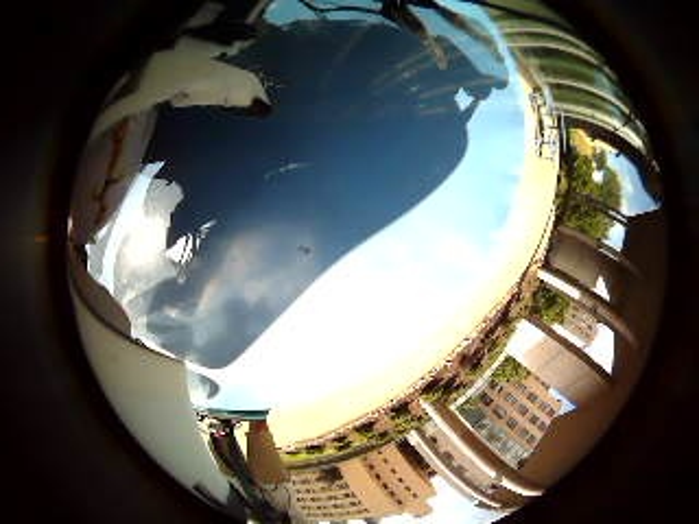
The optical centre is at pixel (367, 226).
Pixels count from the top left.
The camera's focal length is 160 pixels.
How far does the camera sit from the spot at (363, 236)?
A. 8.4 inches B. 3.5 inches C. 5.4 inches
C
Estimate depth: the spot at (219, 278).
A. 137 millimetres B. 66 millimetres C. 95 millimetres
C
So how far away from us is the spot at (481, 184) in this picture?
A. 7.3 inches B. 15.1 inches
A
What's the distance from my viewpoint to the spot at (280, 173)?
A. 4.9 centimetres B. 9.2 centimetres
B
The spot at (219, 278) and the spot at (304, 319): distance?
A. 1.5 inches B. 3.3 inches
B
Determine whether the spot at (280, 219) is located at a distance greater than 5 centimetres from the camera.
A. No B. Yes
B
